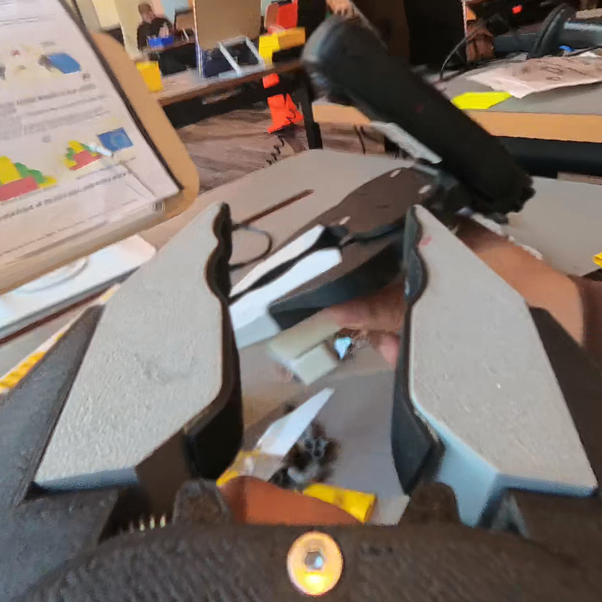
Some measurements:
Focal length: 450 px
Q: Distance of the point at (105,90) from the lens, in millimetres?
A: 485 millimetres.
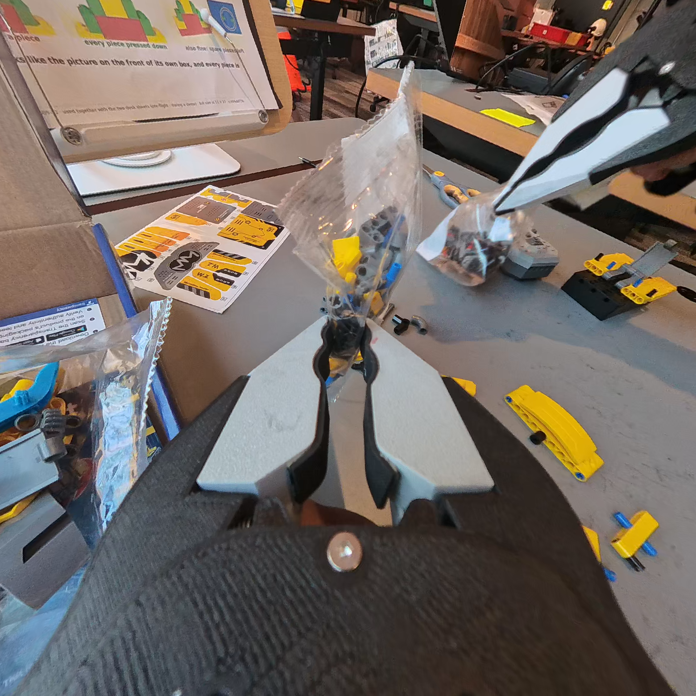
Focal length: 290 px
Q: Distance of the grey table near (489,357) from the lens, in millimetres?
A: 260 millimetres.
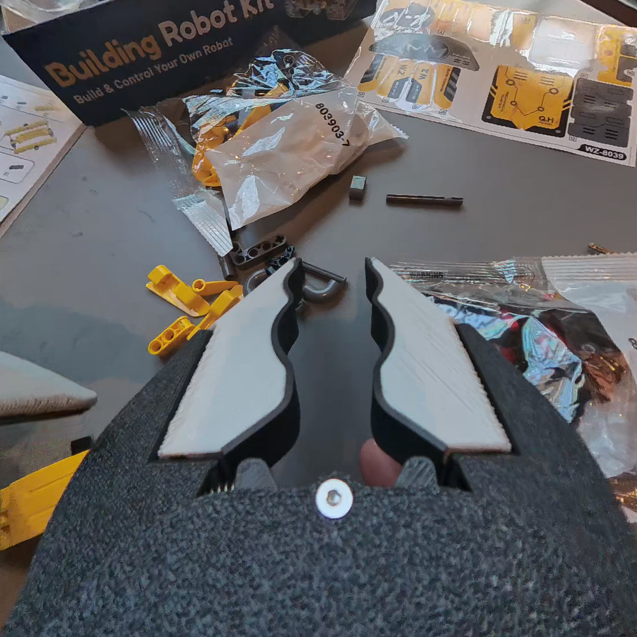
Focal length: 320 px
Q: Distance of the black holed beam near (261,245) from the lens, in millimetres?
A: 176 millimetres.
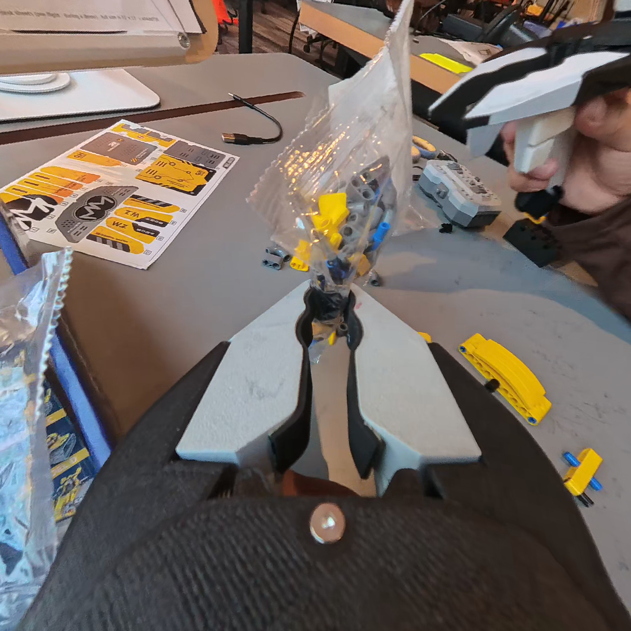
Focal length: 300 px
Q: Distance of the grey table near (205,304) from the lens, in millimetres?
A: 212 millimetres.
